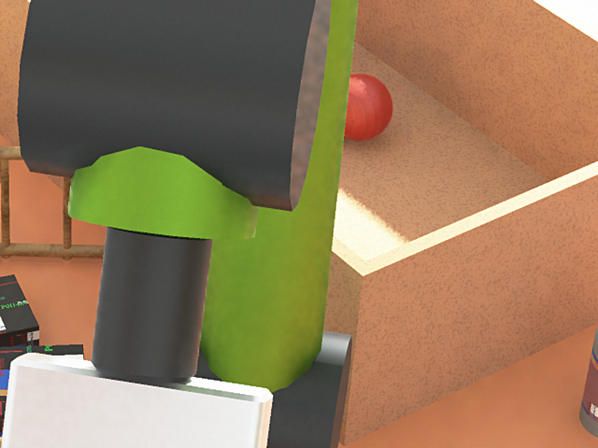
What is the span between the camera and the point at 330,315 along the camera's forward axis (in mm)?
1602

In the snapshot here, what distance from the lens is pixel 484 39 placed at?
196.5cm

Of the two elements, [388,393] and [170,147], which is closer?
[170,147]

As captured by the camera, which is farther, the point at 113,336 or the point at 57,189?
the point at 57,189

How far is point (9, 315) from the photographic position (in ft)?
5.613

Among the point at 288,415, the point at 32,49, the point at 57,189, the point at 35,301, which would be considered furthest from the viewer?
the point at 57,189

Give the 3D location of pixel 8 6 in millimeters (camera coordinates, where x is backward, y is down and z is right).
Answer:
(-1860, -193, -257)

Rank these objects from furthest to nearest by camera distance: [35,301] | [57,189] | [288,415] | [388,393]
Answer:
1. [57,189]
2. [35,301]
3. [388,393]
4. [288,415]

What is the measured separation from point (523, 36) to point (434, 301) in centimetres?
38.8

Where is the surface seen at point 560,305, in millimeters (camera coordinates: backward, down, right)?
(-1743, 68, 217)

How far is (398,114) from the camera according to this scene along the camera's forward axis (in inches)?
79.89

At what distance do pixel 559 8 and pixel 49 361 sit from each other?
1031 mm

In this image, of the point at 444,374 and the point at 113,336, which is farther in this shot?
the point at 444,374

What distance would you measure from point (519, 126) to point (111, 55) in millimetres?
1122

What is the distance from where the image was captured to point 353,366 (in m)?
1.600

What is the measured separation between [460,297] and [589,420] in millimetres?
149

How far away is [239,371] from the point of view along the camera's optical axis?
1395 millimetres

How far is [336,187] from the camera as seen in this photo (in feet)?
4.424

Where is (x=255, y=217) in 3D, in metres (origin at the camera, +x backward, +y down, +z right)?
(-0.933, -0.003, -0.019)

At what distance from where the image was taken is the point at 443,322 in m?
1.646

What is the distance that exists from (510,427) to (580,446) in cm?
5.8

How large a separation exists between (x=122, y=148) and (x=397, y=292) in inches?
27.97

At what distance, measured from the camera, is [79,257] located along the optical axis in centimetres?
181.2
